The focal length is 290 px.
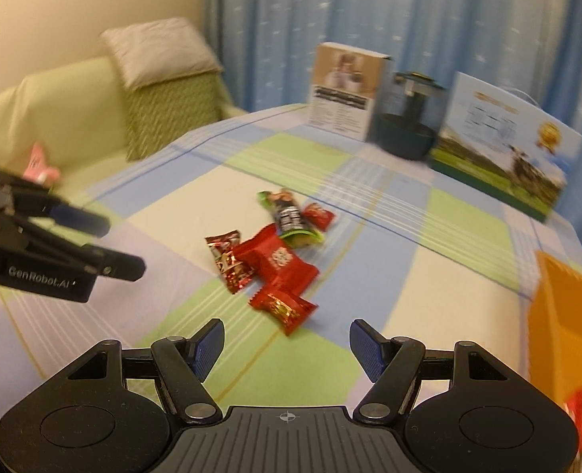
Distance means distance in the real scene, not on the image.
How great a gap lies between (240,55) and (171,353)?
1.460 m

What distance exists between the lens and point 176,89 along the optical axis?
1036 millimetres

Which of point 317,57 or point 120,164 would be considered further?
point 120,164

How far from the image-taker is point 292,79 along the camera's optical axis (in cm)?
111.8

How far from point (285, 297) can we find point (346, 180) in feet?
0.824

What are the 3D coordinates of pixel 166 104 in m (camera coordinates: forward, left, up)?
(1.032, 0.484, 0.526)

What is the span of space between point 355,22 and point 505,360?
0.986m

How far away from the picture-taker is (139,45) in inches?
35.57

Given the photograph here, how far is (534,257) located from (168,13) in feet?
5.507

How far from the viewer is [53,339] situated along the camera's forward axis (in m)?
0.178

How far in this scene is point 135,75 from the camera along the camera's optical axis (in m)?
0.895

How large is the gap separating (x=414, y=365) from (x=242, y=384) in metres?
0.144

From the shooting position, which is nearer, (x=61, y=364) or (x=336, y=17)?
(x=61, y=364)

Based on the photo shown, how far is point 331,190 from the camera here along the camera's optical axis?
15.68 inches

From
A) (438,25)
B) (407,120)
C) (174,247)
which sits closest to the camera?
(174,247)

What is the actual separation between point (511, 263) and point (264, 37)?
122.3 centimetres

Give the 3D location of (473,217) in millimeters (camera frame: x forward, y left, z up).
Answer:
(398, -278, 32)

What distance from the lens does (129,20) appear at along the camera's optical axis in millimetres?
967

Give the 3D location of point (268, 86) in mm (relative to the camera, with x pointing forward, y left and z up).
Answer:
(1188, 97, 655)

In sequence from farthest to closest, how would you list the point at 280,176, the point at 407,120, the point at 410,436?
the point at 407,120 → the point at 280,176 → the point at 410,436

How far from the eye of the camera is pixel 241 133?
1.747ft

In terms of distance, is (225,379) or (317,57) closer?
(225,379)

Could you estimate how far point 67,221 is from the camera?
18.7 centimetres
